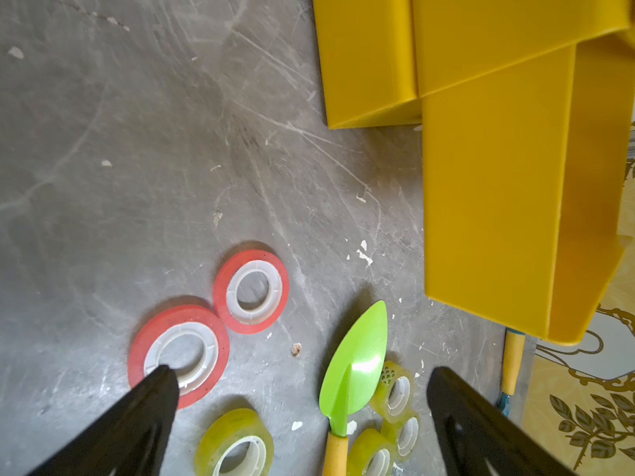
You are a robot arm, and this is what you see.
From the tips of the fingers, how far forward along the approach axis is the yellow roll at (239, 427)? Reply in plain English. The yellow roll at (239, 427) is 3.7 cm ahead.
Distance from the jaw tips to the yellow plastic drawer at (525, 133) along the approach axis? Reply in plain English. Around 5.2 cm forward.
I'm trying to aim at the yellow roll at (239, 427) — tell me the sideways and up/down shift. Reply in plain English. The move is 3.8 cm to the left and 9.4 cm down.
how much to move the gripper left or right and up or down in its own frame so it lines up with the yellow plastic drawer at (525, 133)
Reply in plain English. In the end effector's frame, pointing the fingers straight at the yellow plastic drawer at (525, 133) calls for a shift of 9.4 cm to the right and 7.2 cm up.
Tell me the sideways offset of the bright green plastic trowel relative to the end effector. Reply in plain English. Close to 5.1 cm to the right.
